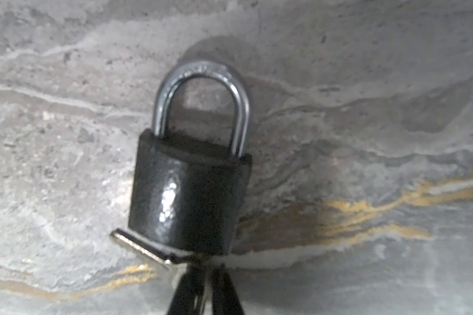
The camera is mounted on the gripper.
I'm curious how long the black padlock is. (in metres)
0.050m.

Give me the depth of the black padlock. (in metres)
0.074m.

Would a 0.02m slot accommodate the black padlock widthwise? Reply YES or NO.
NO.

